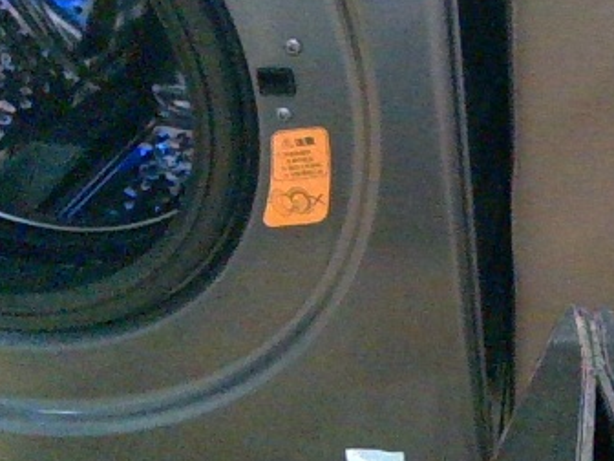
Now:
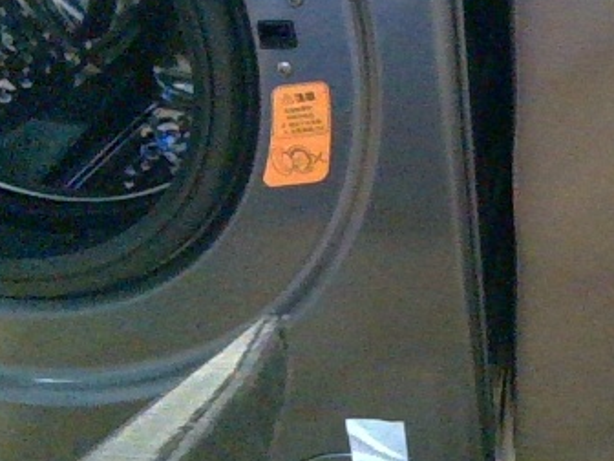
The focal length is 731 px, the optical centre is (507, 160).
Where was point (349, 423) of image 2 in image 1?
[349, 453]
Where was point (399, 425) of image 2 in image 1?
[398, 455]
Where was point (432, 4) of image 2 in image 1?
[431, 53]
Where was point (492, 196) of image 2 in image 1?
[491, 233]
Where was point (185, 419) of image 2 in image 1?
on the gripper
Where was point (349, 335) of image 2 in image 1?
[349, 369]
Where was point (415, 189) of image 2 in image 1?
[414, 230]
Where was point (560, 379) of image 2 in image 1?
hidden
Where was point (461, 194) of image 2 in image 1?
[460, 234]
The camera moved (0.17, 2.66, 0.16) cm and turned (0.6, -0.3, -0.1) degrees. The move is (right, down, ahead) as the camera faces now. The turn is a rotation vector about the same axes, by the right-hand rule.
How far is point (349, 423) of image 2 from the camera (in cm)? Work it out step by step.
In image 1: (349, 453)
Lens distortion: small
Without the rotation = (349, 453) rotated by (-0.6, 0.3, 0.1) degrees = (352, 461)
Disparity in y = 461 - 423 = 38 px
Pixels from centre = 461 - 160 = 301 px
Depth = (focal length × move down - pixels from centre × move ahead) / disparity = (731 × 2.66 - 301 × 0.16) / 38 = (1944.46 - 48.16) / 38 = 1896.3 / 38 = 49.9 cm
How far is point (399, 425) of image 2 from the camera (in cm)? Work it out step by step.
In image 1: (398, 455)
Lens distortion: small
Without the rotation = (398, 455) rotated by (-0.6, 0.3, 0.1) degrees = (401, 464)
Disparity in y = 464 - 425 = 39 px
Pixels from centre = 464 - 160 = 304 px
Depth = (focal length × move down - pixels from centre × move ahead) / disparity = (731 × 2.66 - 304 × 0.16) / 39 = (1944.46 - 48.64) / 39 = 1895.82 / 39 = 48.6 cm
